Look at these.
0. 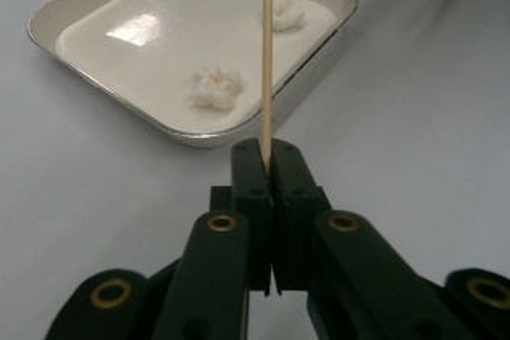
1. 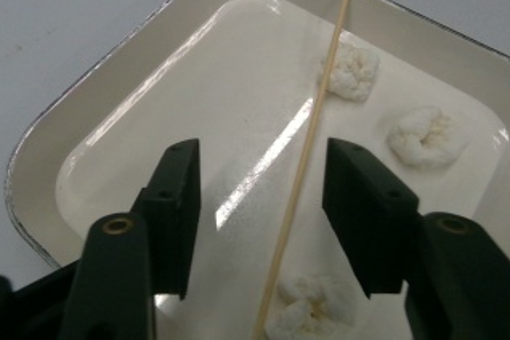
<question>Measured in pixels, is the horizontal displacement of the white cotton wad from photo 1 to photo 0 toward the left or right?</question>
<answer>left</answer>
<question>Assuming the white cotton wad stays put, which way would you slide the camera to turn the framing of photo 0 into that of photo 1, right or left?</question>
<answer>left</answer>
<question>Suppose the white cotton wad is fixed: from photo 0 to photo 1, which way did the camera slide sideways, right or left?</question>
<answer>left</answer>
